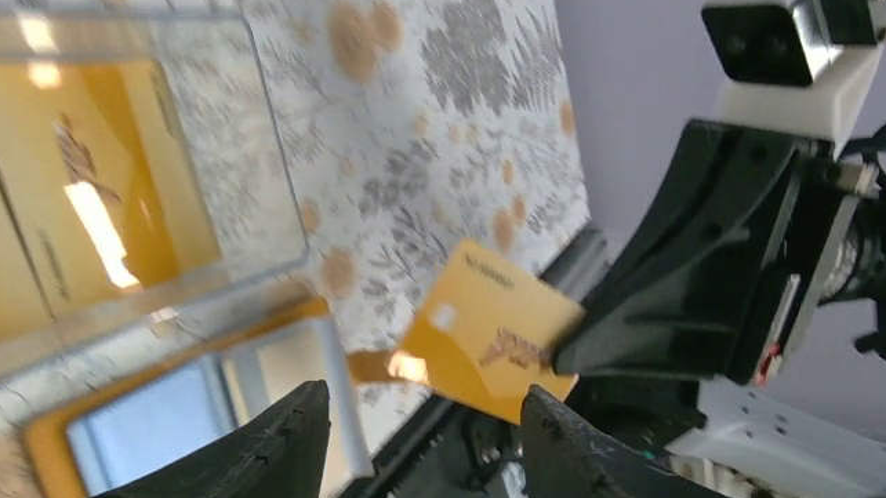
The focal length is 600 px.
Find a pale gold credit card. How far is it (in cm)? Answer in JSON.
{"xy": [493, 317], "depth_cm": 21.7}
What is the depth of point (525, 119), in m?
0.570
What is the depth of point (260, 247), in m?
0.300
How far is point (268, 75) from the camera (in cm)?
30.5
